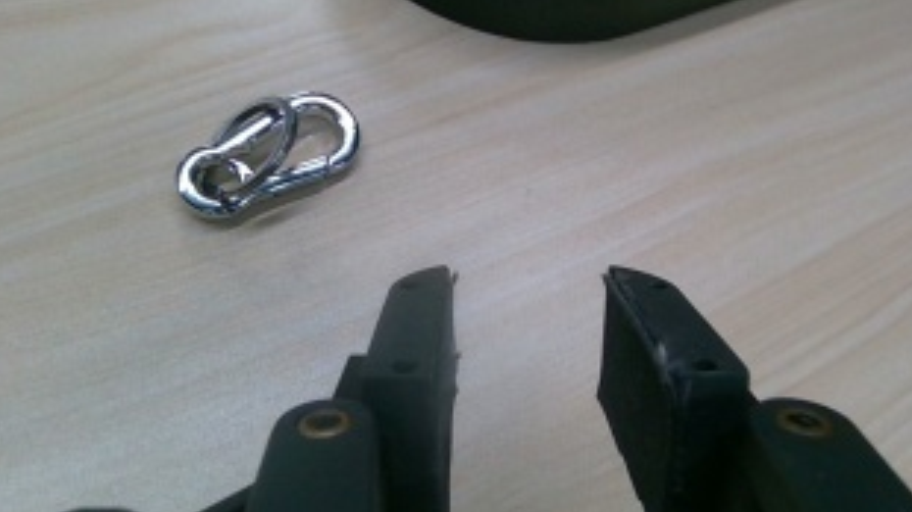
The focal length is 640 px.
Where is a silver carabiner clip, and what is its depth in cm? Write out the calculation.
Position in the image: (239, 183)
Opposite edges: (177, 189), (353, 121)
Span in the image = sqrt((353 - 177)^2 + (189 - 121)^2) = 189 px
Actual span: about 4.7 cm
Depth = focal length * actual span / span in the image = 640 * 4.7 / 189 = 15.9 cm
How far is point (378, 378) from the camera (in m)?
0.08
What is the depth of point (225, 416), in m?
0.14
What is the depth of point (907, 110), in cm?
22.5
